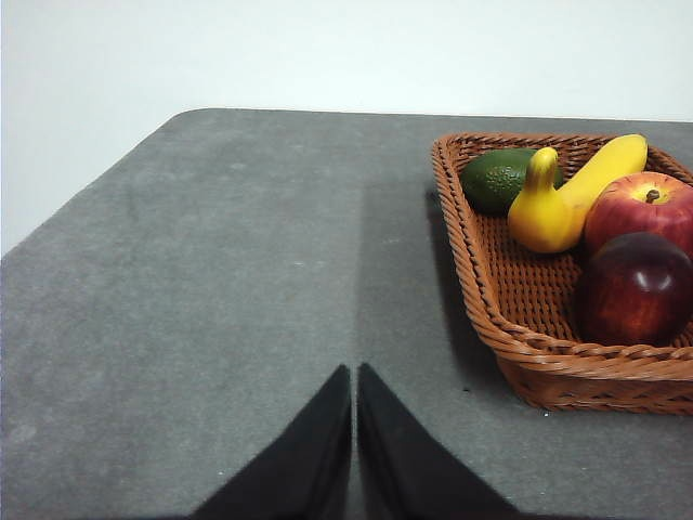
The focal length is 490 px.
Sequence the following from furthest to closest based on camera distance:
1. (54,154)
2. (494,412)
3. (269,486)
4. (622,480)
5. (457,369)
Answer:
(54,154) > (457,369) > (494,412) > (622,480) > (269,486)

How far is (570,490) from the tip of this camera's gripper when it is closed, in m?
0.16

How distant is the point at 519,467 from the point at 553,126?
0.56 metres

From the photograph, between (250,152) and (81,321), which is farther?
(250,152)

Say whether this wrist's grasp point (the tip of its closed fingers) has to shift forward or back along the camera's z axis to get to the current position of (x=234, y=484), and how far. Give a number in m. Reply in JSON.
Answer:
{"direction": "back", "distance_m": 0.049}

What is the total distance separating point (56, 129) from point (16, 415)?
1.961 feet

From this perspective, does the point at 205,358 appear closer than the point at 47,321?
Yes

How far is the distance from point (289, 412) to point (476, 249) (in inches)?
5.30

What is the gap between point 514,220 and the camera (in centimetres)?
33.2

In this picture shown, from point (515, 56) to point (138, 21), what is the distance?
1.639 feet

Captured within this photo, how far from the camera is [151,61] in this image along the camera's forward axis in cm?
66.9

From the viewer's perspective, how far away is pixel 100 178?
1.646ft

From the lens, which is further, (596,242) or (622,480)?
(596,242)

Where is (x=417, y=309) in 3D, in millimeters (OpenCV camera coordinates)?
(42, 33, 332)

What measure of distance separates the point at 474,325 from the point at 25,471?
219 millimetres

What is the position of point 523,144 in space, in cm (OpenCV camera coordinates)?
(15.1, -10.4, 44.2)

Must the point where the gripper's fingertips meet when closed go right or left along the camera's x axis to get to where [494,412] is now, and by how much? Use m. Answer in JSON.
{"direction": "right", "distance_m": 0.073}

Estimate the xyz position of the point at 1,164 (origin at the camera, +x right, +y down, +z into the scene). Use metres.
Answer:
(-0.532, -0.146, 0.743)

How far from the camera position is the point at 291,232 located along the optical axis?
41.5 cm

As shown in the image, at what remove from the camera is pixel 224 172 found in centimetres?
51.8

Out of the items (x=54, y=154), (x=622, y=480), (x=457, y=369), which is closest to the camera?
(x=622, y=480)

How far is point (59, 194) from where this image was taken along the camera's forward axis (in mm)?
773

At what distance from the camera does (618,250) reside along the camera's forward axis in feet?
0.87

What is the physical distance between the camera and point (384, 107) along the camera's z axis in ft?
2.30

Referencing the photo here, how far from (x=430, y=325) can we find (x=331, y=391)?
0.22 m

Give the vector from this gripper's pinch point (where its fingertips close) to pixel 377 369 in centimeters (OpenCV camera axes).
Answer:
(1.2, 3.4, 16.1)

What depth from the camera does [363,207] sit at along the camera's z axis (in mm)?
456
